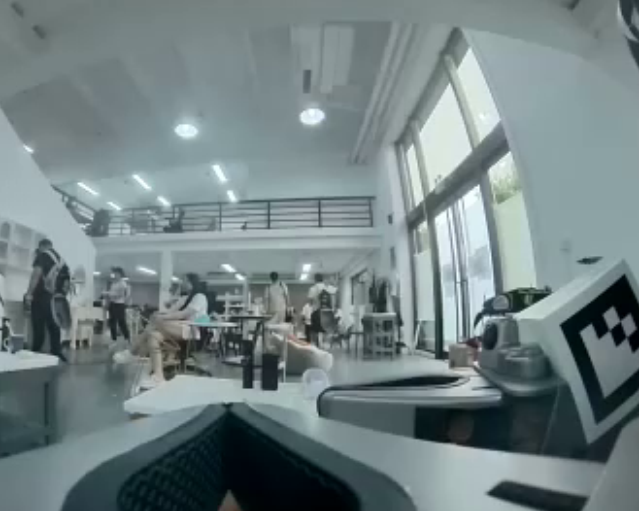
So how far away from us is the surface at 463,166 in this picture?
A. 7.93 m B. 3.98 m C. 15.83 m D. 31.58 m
B.
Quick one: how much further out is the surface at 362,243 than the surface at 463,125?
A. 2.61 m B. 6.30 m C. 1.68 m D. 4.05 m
A.
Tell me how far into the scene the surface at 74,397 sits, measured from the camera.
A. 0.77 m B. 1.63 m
B.
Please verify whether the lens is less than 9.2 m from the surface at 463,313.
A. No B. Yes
B.
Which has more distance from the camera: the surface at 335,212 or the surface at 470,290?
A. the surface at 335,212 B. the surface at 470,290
A.
